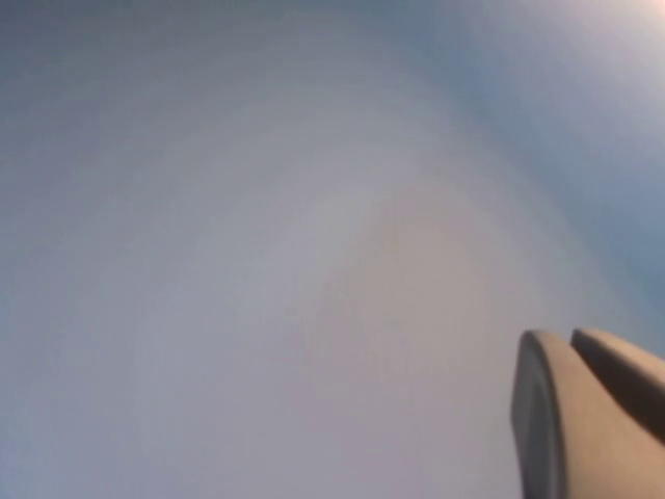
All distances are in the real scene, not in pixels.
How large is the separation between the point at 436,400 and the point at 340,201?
316mm

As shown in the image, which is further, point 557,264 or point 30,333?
point 557,264

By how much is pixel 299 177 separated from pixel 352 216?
0.321 feet

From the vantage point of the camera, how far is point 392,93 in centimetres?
97.7

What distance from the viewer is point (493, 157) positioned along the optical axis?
0.98 m

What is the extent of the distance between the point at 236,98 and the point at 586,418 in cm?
91.5

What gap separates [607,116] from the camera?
98.9 cm

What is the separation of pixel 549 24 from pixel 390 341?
1.805 feet

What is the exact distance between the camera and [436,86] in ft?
3.24

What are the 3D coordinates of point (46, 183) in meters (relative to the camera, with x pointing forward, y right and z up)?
(0.871, -0.390, 0.109)

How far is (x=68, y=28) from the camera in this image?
3.029 feet

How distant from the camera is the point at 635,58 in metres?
0.97

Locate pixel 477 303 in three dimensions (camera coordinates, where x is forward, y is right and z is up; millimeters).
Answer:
(904, 210, -58)

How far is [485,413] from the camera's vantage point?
0.85 metres

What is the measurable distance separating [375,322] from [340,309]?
53 mm

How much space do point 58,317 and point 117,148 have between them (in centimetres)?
25.2

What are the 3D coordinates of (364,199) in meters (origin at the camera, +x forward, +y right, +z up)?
(0.937, 0.050, 0.095)

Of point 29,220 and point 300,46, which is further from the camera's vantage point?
point 300,46

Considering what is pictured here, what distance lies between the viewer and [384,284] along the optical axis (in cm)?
89.7

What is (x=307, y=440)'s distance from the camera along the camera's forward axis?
802mm

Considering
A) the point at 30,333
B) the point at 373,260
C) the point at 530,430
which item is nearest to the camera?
the point at 530,430

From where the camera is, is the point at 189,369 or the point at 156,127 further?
the point at 156,127

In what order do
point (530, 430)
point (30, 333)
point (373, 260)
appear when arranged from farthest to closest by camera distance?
point (373, 260) > point (30, 333) > point (530, 430)
